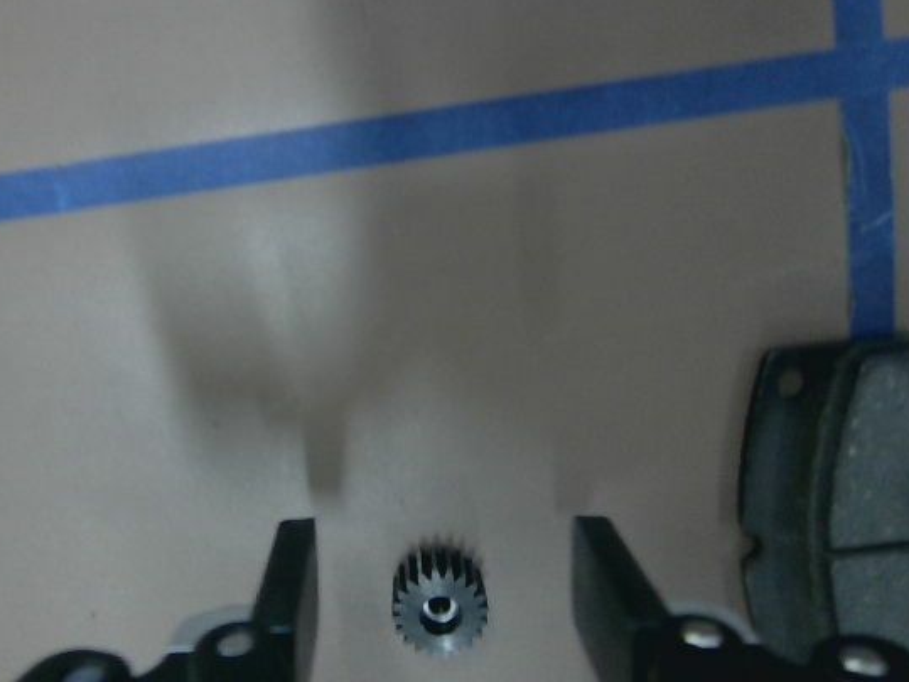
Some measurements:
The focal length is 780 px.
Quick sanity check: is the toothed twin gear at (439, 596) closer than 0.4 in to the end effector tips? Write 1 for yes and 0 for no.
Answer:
0
